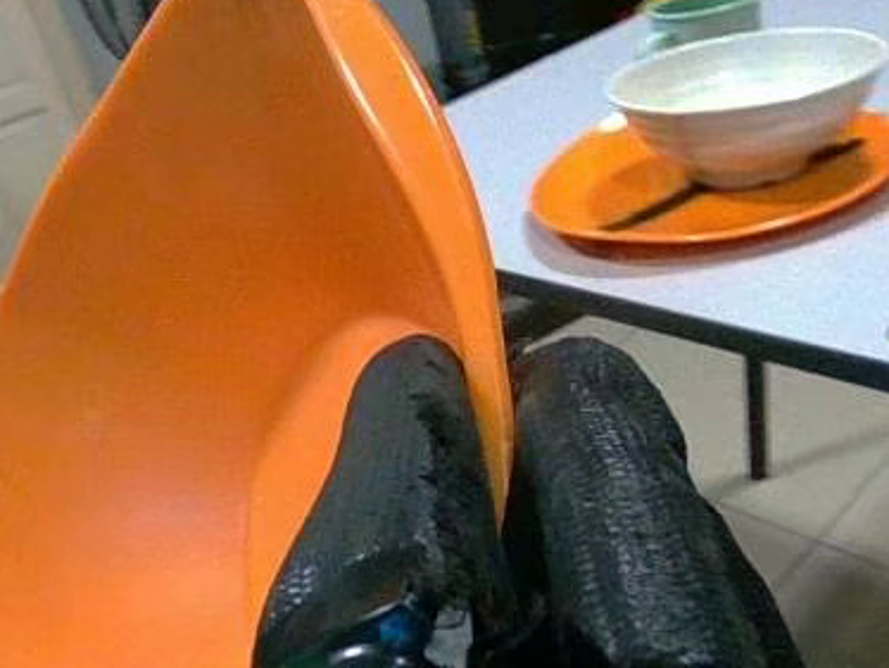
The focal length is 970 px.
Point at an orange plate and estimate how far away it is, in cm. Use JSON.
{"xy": [604, 177], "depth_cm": 63.5}
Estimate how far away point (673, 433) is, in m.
0.077
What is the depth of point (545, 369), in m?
0.083
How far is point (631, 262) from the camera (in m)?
0.526
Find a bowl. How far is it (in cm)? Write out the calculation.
Location: (738, 115)
Edges: (636, 131), (872, 84)
Apparent size = √((872 − 636)² + (131 − 84)²) = 241 px
Physical size ≈ 12.4 cm
Distance = focal length × physical size / apparent size = 970 × 12.4 / 241 = 49.9 cm
